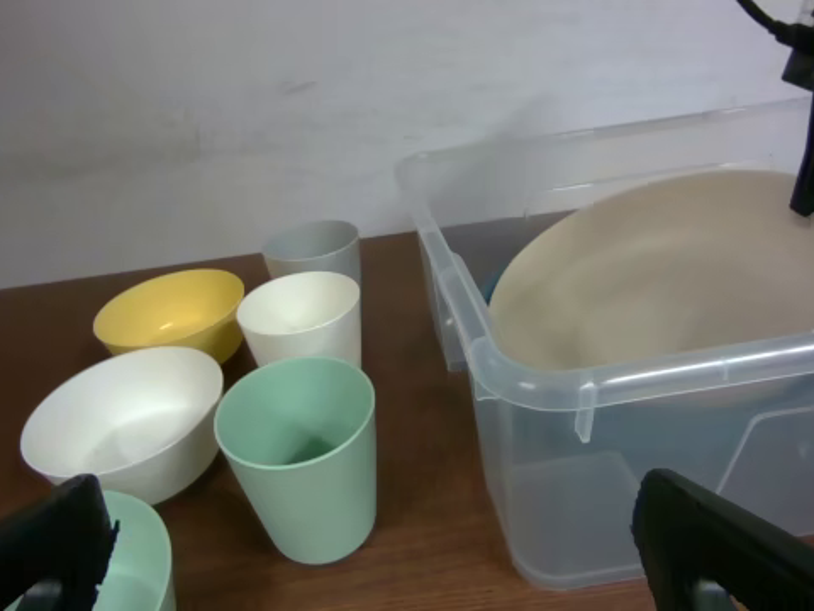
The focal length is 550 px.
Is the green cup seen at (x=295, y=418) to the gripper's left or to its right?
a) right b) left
b) left
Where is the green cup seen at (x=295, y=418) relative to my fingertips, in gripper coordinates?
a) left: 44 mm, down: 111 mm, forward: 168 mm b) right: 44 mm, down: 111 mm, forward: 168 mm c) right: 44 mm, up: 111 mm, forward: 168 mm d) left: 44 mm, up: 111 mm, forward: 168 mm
a) left: 44 mm, down: 111 mm, forward: 168 mm
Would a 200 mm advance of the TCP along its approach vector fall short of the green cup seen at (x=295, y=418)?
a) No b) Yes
a) No
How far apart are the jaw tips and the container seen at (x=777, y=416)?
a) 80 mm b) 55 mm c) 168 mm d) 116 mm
c) 168 mm
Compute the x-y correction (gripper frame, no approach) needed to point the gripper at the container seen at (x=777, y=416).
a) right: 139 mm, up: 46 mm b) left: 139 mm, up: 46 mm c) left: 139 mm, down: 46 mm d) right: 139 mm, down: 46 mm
d) right: 139 mm, down: 46 mm
